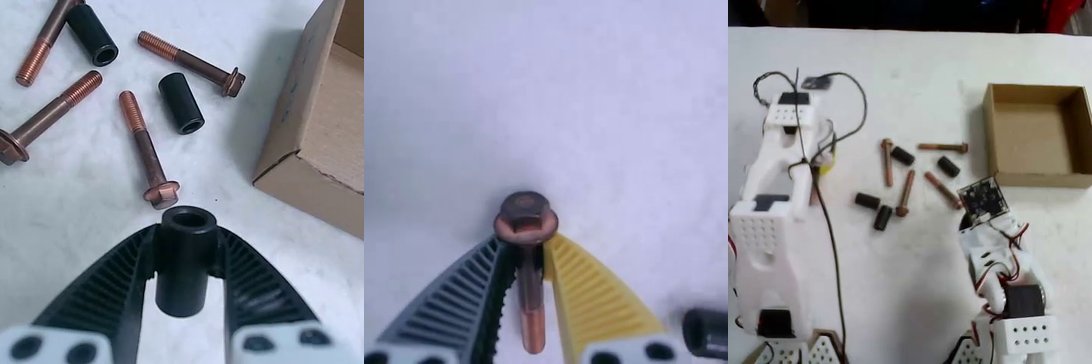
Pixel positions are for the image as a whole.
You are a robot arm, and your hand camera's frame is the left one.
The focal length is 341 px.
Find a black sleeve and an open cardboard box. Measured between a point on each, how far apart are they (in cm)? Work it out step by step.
Black sleeve: at (184, 273), depth ≈ 12.0 cm
Open cardboard box: at (293, 144), depth ≈ 16.9 cm
Gap across the image ≈ 7.2 cm
Depth gap = 16.9 - 12.0 = 4.9 cm
Total distance = sqrt(gap across the image^2 + depth gap^2) = sqrt(7.2^2 + 4.9^2) = 8.7 cm
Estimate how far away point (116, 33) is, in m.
0.23
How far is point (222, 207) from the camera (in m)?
0.20
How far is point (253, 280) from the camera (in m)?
0.10
